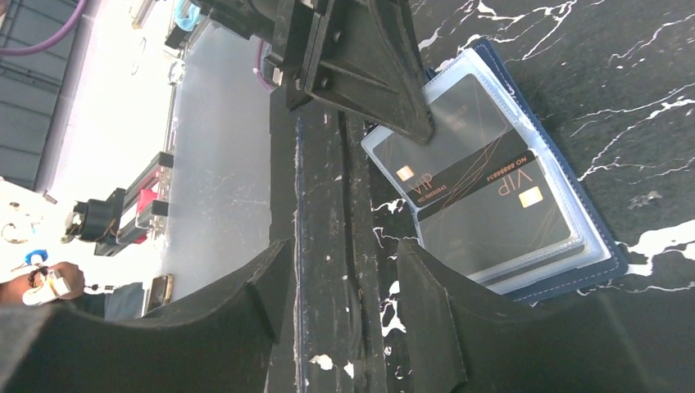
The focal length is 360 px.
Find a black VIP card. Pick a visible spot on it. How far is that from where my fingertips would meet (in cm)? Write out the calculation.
Where the fingertips would meet: pixel (343, 245), depth: about 14.9 cm
Black VIP card: pixel (496, 221), depth: about 20.5 cm
Ahead = object depth - fingertip depth = 20.5 - 14.9 = 5.6 cm
Right of the fingertips: about 8.8 cm
Down from the fingertips: about -0.7 cm
Total distance = sqrt(ahead^2 + right^2 + down^2) = sqrt(5.6^2 + 8.8^2 + (-0.7)^2) = 10.5 cm
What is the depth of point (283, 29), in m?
0.195
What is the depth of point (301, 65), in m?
0.214
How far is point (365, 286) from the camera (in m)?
0.295
